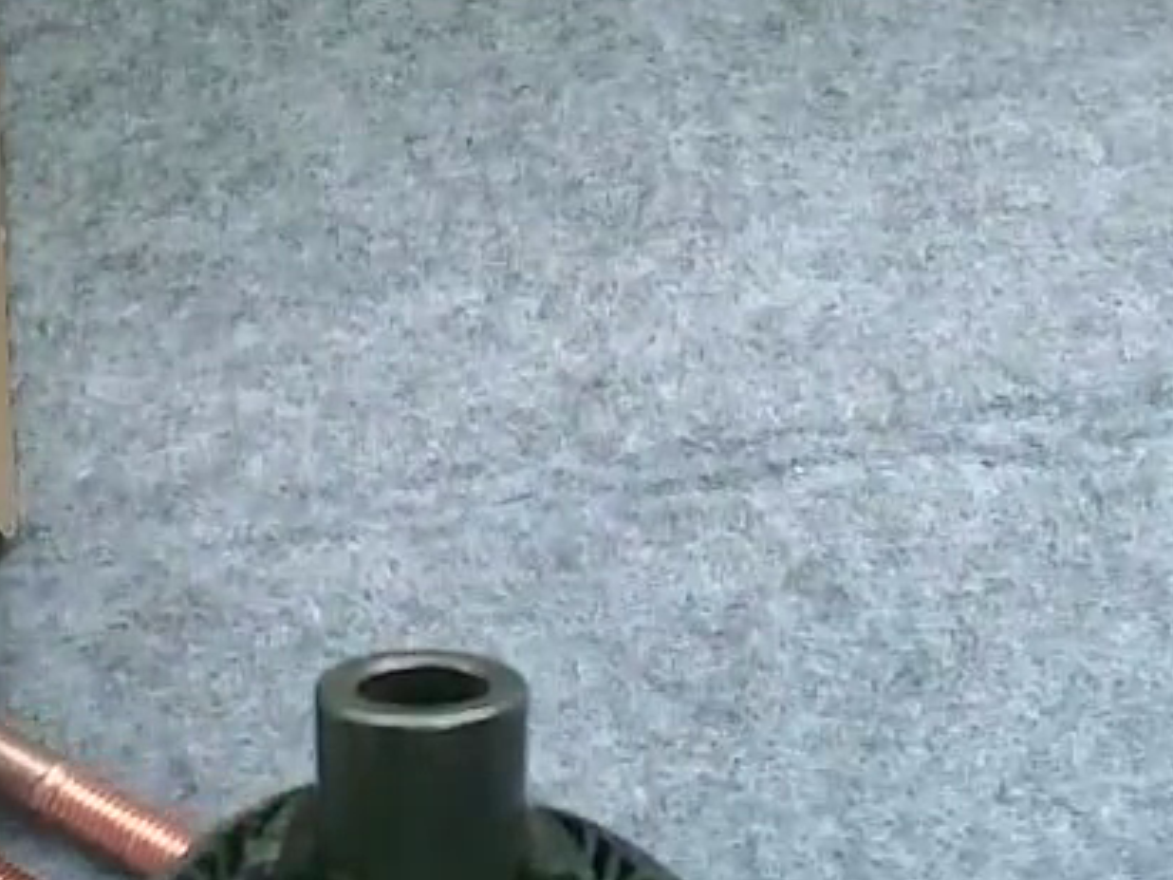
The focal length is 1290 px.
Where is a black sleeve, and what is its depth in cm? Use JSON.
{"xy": [422, 758], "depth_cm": 10.7}
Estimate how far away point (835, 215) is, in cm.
24.5
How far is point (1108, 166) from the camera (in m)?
0.248
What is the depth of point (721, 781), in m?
0.206
